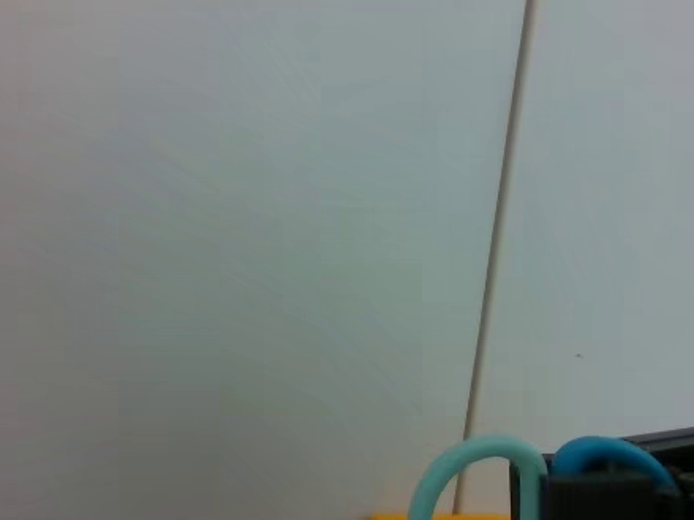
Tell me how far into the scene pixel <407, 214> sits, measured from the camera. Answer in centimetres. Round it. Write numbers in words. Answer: Forty-eight centimetres
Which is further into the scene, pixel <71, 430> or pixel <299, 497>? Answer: Pixel <299, 497>
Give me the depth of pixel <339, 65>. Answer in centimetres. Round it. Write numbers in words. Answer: Forty-five centimetres
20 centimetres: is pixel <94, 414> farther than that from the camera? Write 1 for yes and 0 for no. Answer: 1
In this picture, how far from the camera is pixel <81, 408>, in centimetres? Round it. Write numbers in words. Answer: Thirty-nine centimetres
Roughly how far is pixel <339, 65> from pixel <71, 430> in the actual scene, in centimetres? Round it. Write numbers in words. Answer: Twenty centimetres
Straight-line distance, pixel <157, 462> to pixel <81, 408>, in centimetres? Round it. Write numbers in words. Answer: Four centimetres
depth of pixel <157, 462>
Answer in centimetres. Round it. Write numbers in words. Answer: Forty-one centimetres
